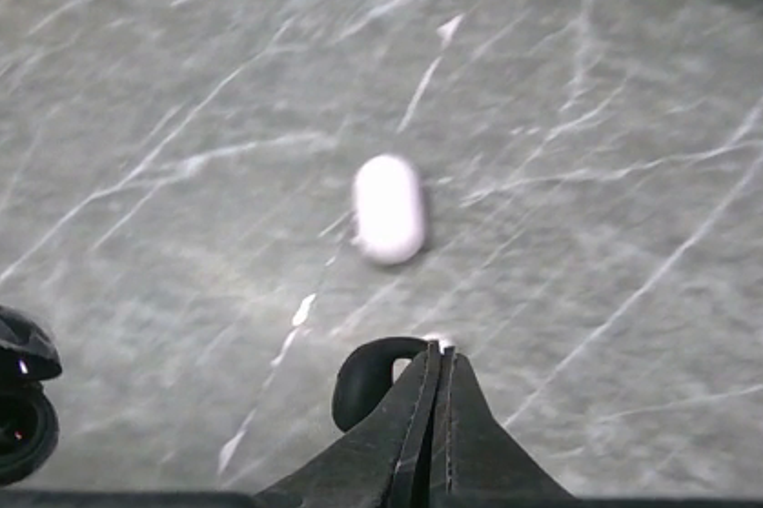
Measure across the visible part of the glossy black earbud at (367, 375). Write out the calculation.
Real size: about 2.1 cm
Endpoints: (332, 415), (401, 337)
Size in pixels = sqrt((401 - 332)^2 + (415 - 337)^2) = 104 px
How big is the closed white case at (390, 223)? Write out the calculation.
Real size: about 6.6 cm
Endpoints: (390, 153), (390, 264)
Size in pixels = 264 - 153 = 111 px
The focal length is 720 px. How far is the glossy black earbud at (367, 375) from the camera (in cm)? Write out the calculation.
Depth = focal length * real size / size in pixels = 720 * 2.1 / 104 = 14.5 cm
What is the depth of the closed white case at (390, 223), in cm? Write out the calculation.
Depth = focal length * real size / size in pixels = 720 * 6.6 / 111 = 42.8 cm
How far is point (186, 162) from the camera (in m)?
0.46
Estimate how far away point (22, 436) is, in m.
0.17
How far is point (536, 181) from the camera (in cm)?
43.9
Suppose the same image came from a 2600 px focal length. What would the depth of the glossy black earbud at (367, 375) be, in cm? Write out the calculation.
Depth = focal length * real size / size in pixels = 2600 * 2.1 / 104 = 52.5 cm
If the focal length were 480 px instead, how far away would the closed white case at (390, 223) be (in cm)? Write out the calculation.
Depth = focal length * real size / size in pixels = 480 * 6.6 / 111 = 28.5 cm
